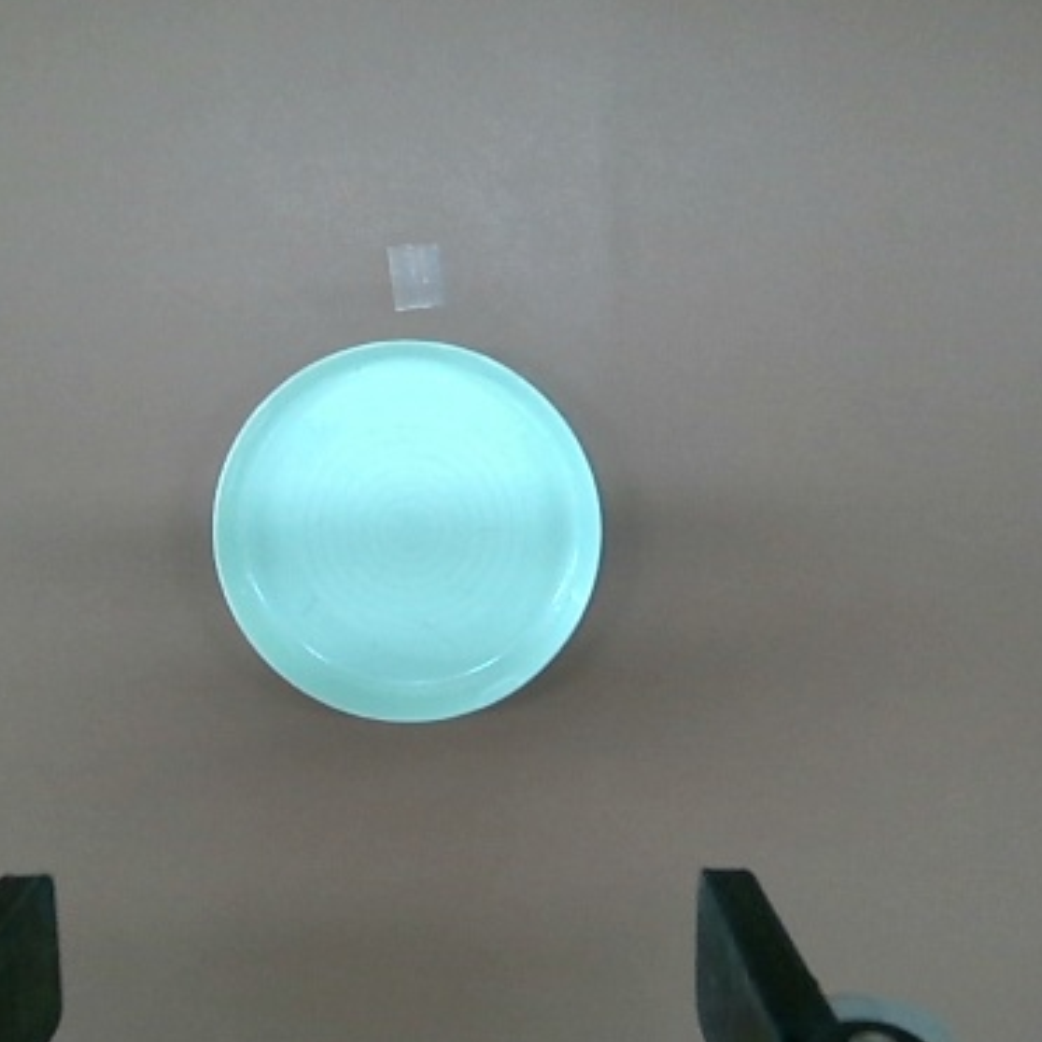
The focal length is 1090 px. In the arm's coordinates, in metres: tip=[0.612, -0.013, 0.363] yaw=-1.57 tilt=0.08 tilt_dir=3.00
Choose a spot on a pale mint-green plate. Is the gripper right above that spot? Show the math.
Pale mint-green plate: pixel (410, 499)
Spot straight below the gripper: (433, 489)
Error right in the picture ≈ -0.011 m
Error up in the picture ≈ -0.005 m
Picture right, in the arm's axes = (cos(yaw), sin(yaw)) = (cos(-1.57), sin(-1.57)) = (0.001, -1.000)
Picture up, in the arm's axes = (-sin(yaw), cos(yaw)) = (1.000, 0.001)
Move = error right × picture right + error up × picture up = -0.011 × (0.001, -1.000) + (-0.005) × (1.000, 0.001) = (-0.005, 0.011) m
Target = tip + move = (0.612, -0.013) + (-0.005, 0.011) = (0.607, -0.002) m
Length of the move = √((-0.005)² + 0.011²) = 0.012 m
Lined up (within 0.02 m)? 0.012 < 0.02, so yes
